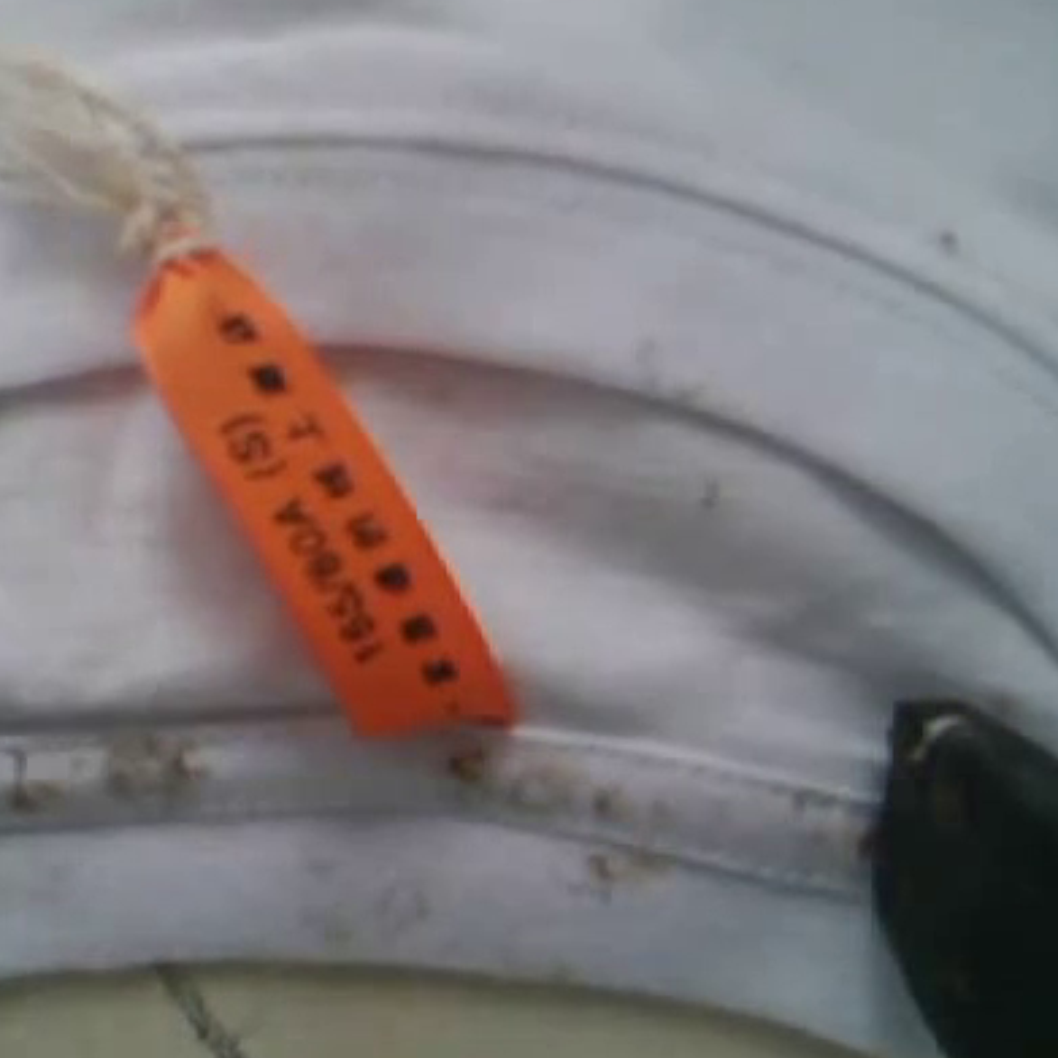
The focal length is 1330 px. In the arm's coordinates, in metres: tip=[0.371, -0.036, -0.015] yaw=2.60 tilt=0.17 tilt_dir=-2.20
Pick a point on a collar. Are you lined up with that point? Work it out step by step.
Collar: pixel (401, 802)
Where the gripper would land: (387, 814)
Error right in the image ~ 0.001 m
Error up in the image ~ 0.002 m
Image right, in the arm's axes = (cos(yaw), sin(yaw)) = (cos(2.60), sin(2.60)) = (-0.857, 0.516)
Image up, in the arm's axes = (-sin(yaw), cos(yaw)) = (-0.516, -0.857)
Move = error right * image right + error up * image up = 0.001 * (-0.857, 0.516) + 0.002 * (-0.516, -0.857) = (-0.002, -0.001) m
Goal = tip + move = (0.371, -0.036) + (-0.002, -0.001) = (0.369, -0.037) m
Distance to move = sqrt((-0.002)**2 + (-0.001)**2) = 0.002 m
Lined up (within 0.02 m)? 0.002 < 0.02, so yes
